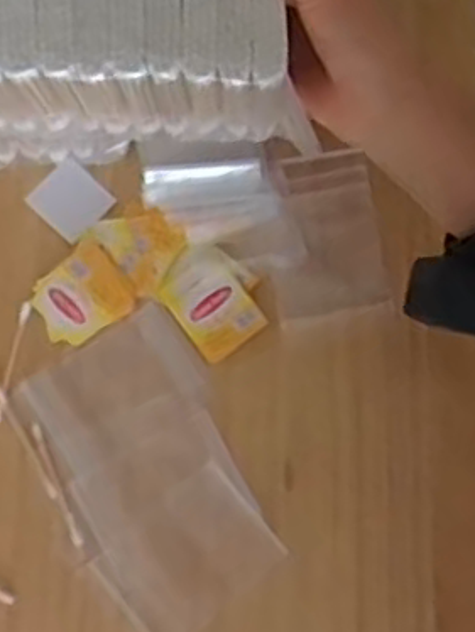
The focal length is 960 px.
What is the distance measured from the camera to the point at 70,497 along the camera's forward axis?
559 millimetres

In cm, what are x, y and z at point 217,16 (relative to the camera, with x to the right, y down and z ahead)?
(-1.0, -14.6, 46.0)

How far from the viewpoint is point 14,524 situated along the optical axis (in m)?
0.55

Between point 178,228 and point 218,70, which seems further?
point 178,228

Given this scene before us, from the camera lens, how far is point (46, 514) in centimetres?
55.3

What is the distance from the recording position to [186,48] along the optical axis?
17.95 inches

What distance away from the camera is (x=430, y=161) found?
0.46 m

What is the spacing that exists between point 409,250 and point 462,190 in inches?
4.88

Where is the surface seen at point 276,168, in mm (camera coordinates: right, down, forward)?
(24, -92, 593)

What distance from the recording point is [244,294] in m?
0.57

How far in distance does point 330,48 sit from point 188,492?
0.26 metres

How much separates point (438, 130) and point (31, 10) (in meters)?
0.20

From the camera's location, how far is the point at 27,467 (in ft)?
1.83

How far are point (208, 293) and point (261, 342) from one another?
0.04 m

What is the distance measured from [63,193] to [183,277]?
0.10 meters

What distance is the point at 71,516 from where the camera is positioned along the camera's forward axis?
556 mm

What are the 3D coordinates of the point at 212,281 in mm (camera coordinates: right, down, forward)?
(-15, -21, 571)

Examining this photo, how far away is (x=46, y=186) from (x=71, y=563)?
226mm

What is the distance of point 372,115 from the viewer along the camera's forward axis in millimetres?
470

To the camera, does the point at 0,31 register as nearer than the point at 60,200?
Yes
